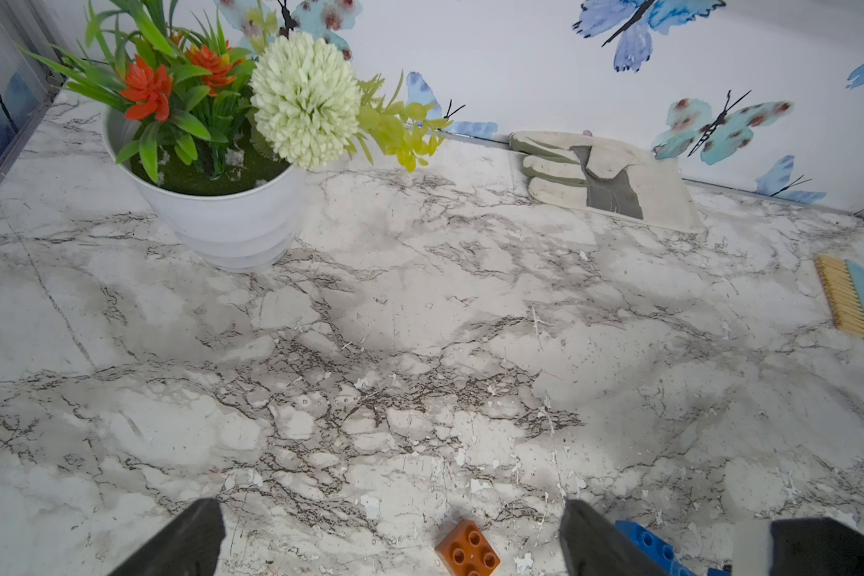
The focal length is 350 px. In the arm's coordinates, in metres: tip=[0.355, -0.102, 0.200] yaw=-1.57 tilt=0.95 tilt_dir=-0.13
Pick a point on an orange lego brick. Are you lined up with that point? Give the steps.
Orange lego brick: pixel (472, 561)
Spot straight below the gripper: (339, 509)
Offset right in the picture ≈ 0.092 m
Offset up in the picture ≈ -0.030 m
Picture right, in the arm's axes = (cos(yaw), sin(yaw)) = (cos(-1.57), sin(-1.57)) = (0.001, -1.000)
Picture up, in the arm's axes = (-sin(yaw), cos(yaw)) = (1.000, 0.001)
Move = offset right × picture right + offset up × picture up = 0.092 × (0.001, -1.000) + (-0.030) × (1.000, 0.001) = (-0.030, -0.092) m
Goal = tip + move = (0.355, -0.102) + (-0.030, -0.092) = (0.325, -0.194) m
Length of the move = √((-0.030)² + (-0.092)²) = 0.097 m
Lined up (within 0.02 m)? 0.097 ≥ 0.02, so no
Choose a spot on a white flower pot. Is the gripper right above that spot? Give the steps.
White flower pot: pixel (241, 229)
Spot straight below the gripper: (339, 509)
Offset right in the picture ≈ -0.084 m
Offset up in the picture ≈ 0.164 m
Picture right, in the arm's axes = (cos(yaw), sin(yaw)) = (cos(-1.57), sin(-1.57)) = (0.001, -1.000)
Picture up, in the arm's axes = (-sin(yaw), cos(yaw)) = (1.000, 0.001)
Move = offset right × picture right + offset up × picture up = -0.084 × (0.001, -1.000) + 0.164 × (1.000, 0.001) = (0.164, 0.084) m
Goal = tip + move = (0.355, -0.102) + (0.164, 0.084) = (0.519, -0.018) m
Length of the move = √(0.164² + 0.084²) = 0.184 m
Lined up (within 0.02 m)? 0.184 ≥ 0.02, so no
